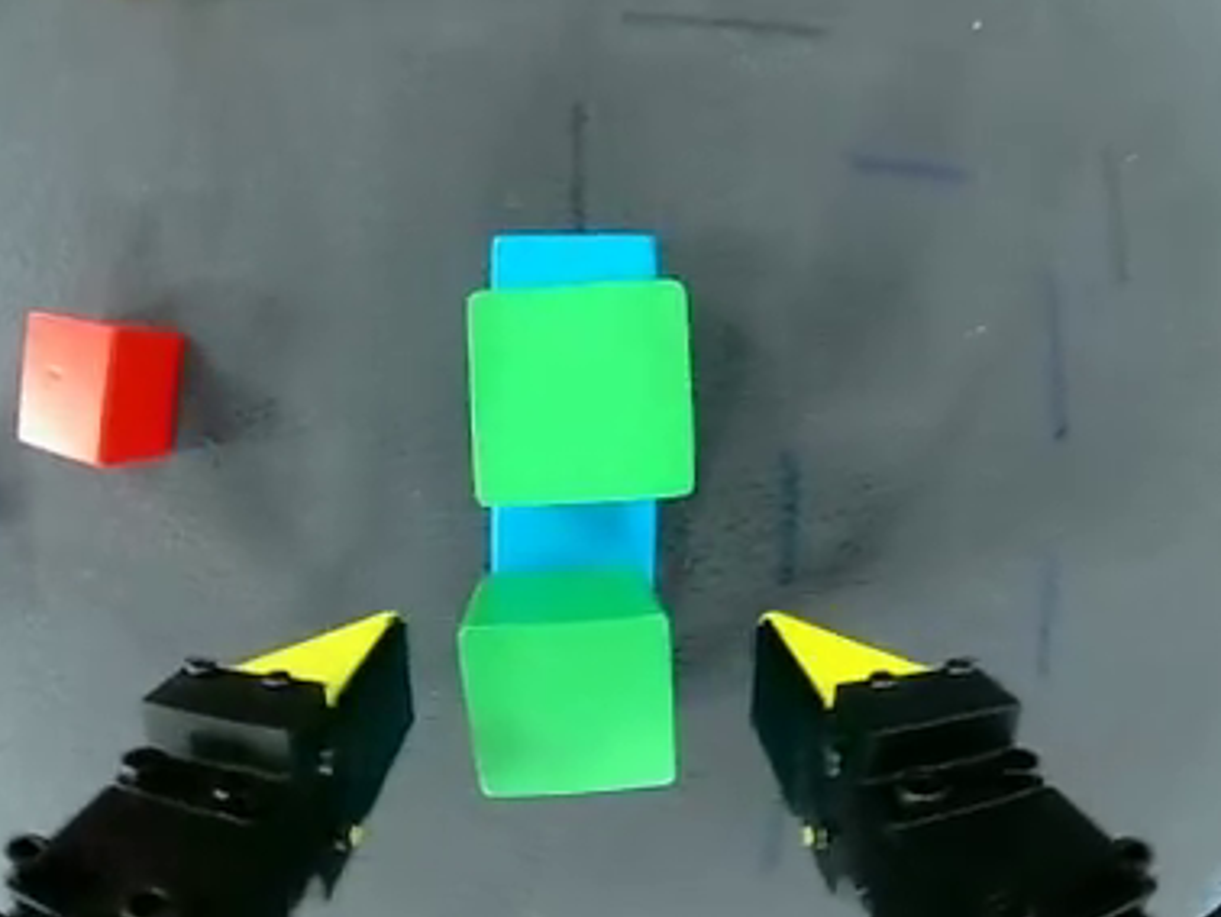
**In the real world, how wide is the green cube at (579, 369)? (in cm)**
Roughly 2.9 cm

